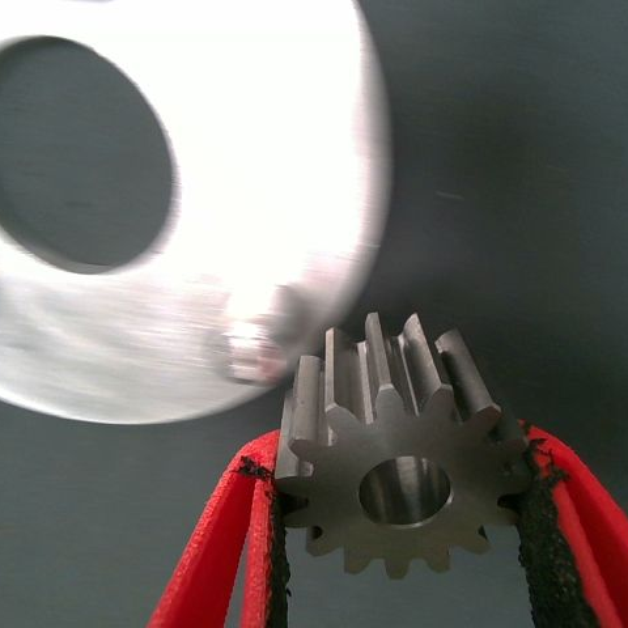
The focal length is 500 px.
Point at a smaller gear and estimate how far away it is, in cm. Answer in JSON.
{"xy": [399, 452], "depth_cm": 7.8}
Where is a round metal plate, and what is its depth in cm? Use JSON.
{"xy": [261, 88], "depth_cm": 10.4}
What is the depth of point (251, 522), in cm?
7.5
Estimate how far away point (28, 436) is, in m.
0.149
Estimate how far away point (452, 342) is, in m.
0.094
